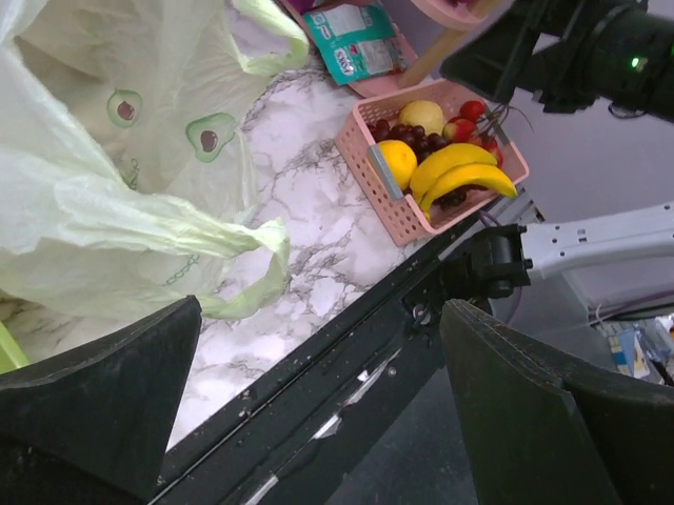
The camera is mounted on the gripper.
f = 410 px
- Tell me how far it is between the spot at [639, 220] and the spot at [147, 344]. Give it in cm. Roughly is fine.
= 52
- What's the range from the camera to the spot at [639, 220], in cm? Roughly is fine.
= 45
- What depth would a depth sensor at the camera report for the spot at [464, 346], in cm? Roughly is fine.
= 12
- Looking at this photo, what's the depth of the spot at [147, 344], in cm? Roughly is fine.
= 11
